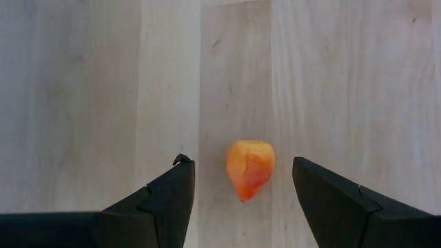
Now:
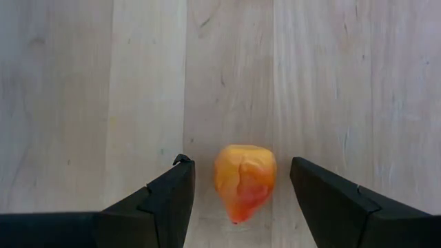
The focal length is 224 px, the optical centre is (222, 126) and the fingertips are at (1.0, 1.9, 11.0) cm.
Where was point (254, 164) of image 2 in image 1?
[257, 155]
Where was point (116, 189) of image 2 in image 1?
[142, 179]
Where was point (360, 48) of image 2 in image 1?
[339, 65]
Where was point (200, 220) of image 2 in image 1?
[214, 201]
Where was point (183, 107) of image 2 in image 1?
[199, 111]
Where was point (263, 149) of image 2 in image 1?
[264, 142]
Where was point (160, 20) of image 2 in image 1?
[180, 41]
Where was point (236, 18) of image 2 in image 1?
[240, 39]
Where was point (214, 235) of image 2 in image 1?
[225, 212]
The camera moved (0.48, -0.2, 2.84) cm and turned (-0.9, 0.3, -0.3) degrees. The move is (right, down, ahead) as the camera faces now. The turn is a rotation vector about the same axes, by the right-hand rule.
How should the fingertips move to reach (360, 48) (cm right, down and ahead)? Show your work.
In image 1: (339, 65)
Lens distortion: small
Without the rotation = (339, 65) rotated by (0.9, -0.3, 0.3) degrees = (338, 62)
Parallax in x = 338 - 360 = -22 px
Pixels from centre = 338 - 222 = 116 px
Depth = (focal length × move right - pixels from centre × move ahead) / parallax = (224 × 0.48 - 116 × 2.84) / (-22) = (107.52 - 329.44) / (-22) = -221.92 / (-22) = 10.1 cm
Right of the camera = (x - centre x) × depth / focal length = (360 - 222) × 10.1 / 224 = 6.2 cm
Down from the camera = (y - centre y) × depth / focal length = (48 - 126) × 10.1 / 224 = -3.5 cm
From the fingertips = (right, down, depth) - fingertips = (6.2, -3.5, 10.1) - (1.0, 1.9, 11.0) = (5.2, -5.4, -0.9) cm
If I closed now, would that point be between the fingertips? no
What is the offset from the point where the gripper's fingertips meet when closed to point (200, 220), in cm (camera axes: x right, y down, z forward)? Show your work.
In image 1: (214, 201)
Lens distortion: small
Without the rotation = (214, 201) rotated by (0.9, -0.3, 0.3) degrees = (212, 197)
Parallax in y = 197 - 220 = -23 px
Pixels from centre = 197 - 126 = 71 px
Depth = (focal length × move down - pixels from centre × move ahead) / parallax = (224 × (-0.2) - 71 × 2.84) / (-23) = (-44.8 - 201.64) / (-23) = -246.44 / (-23) = 10.7 cm
Right of the camera = (x - centre x) × depth / focal length = (200 - 222) × 10.7 / 224 = -1.1 cm
Down from the camera = (y - centre y) × depth / focal length = (220 - 126) × 10.7 / 224 = 4.5 cm
From the fingertips = (right, down, depth) - fingertips = (-1.1, 4.5, 10.7) - (1.0, 1.9, 11.0) = (-2.1, 2.6, -0.3) cm
If I closed now, would that point be between the fingertips? no
